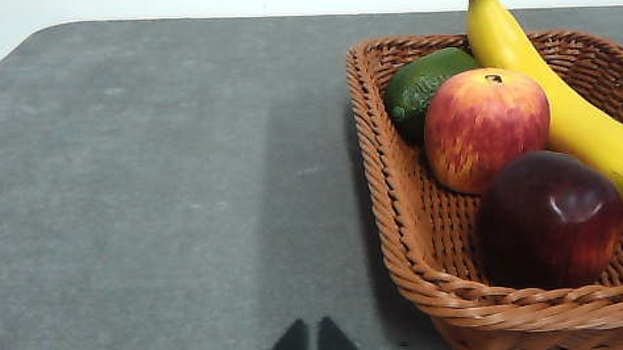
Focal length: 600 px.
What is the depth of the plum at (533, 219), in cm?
26.2
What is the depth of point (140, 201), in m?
0.38
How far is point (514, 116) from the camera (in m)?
0.32
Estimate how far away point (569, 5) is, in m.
0.72
